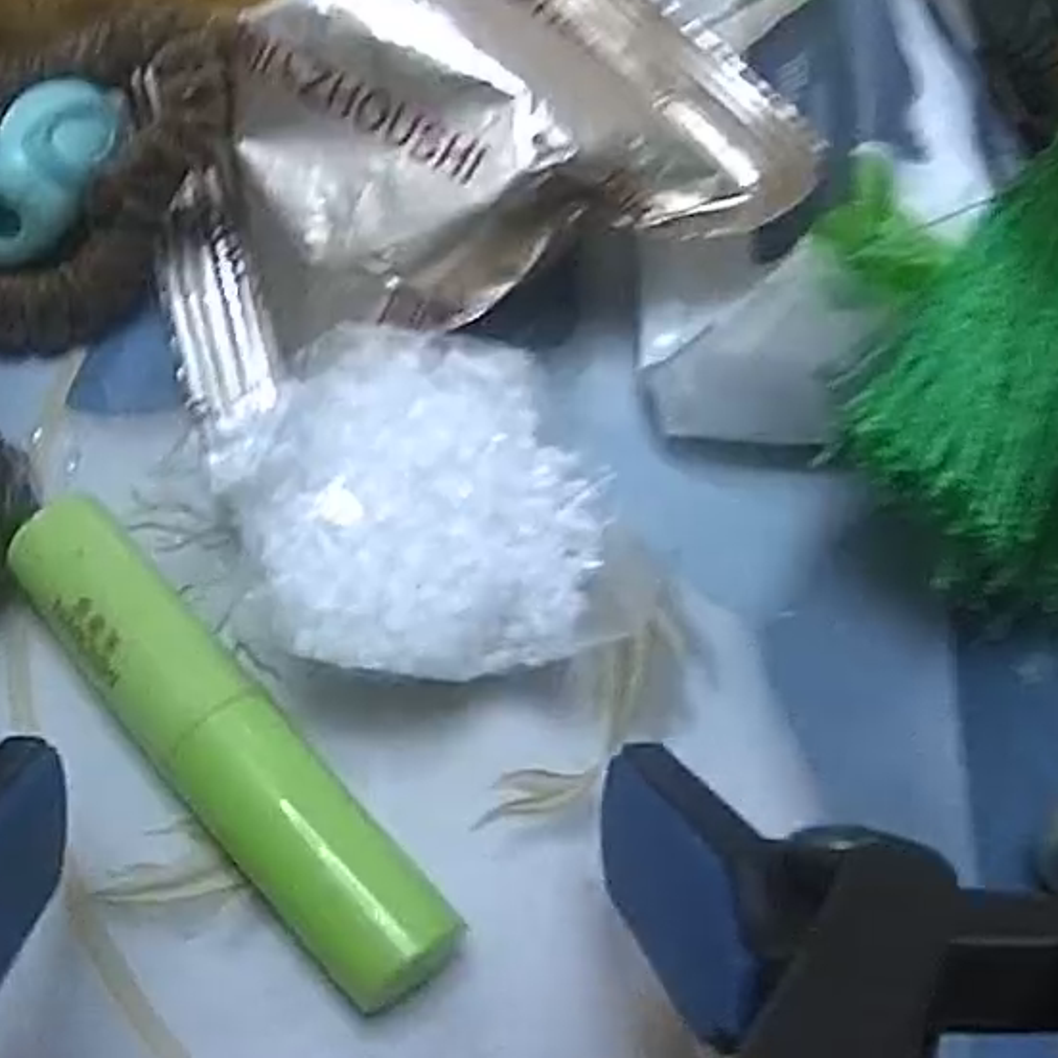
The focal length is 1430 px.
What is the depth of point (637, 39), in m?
0.213
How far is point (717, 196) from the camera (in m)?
0.203
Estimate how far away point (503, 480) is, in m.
0.186
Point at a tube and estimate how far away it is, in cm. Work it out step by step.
Location: (229, 750)
Edge pixels: (172, 798), (276, 707)
Span in pixels = √((276 - 172)² + (798 - 707)²) = 138 px
True span ≈ 1.8 cm
Distance from the camera = focal length × true span / span in pixels = 1430 × 1.8 / 138 = 18.7 cm
